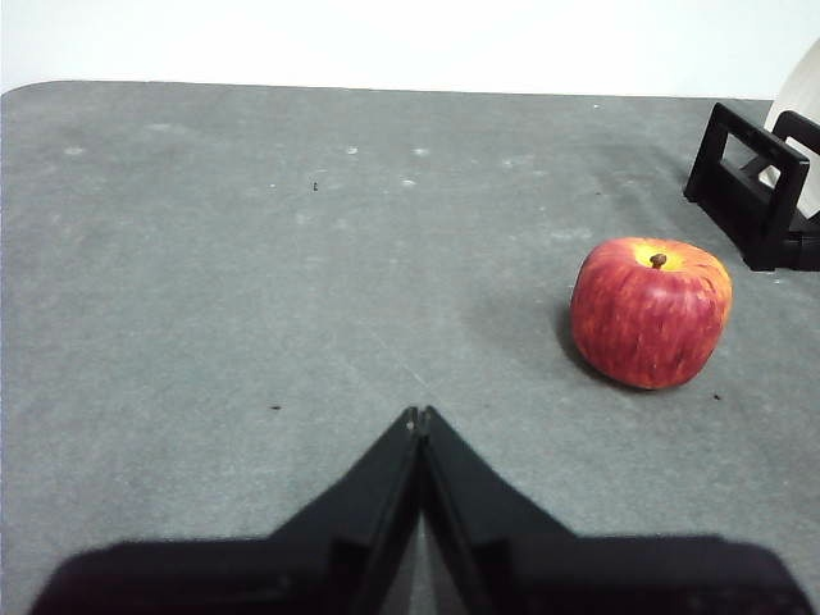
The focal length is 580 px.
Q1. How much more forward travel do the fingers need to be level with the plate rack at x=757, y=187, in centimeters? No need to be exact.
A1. 30

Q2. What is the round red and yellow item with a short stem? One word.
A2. Apple

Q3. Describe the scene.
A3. A grey tabletop with small specks and scuffs is seen from a gripper, whose dark fingers meet at the bottom of the view. A red and yellow fruit sits on the right side of the table. Behind it, at the right edge, a black rack holds something round and white.

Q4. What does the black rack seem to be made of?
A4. Probably plastic

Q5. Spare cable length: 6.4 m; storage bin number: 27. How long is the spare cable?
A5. 6.4 m

